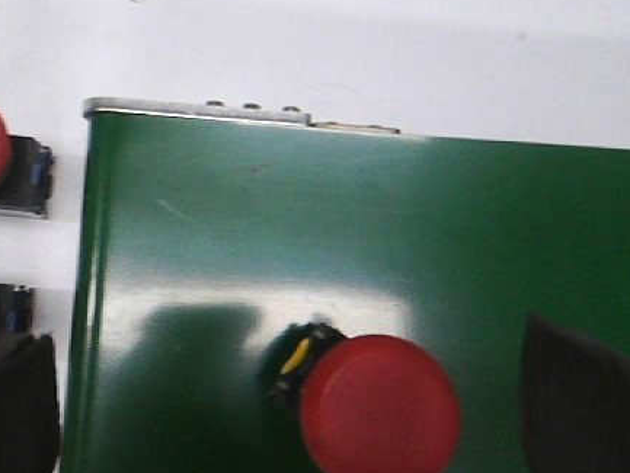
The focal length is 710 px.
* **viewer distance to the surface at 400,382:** 18 cm.
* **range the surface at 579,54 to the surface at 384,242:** 16 cm.
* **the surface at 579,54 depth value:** 34 cm.
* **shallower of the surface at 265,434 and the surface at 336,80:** The surface at 265,434.
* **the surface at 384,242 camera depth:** 25 cm.
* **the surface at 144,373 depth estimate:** 24 cm.
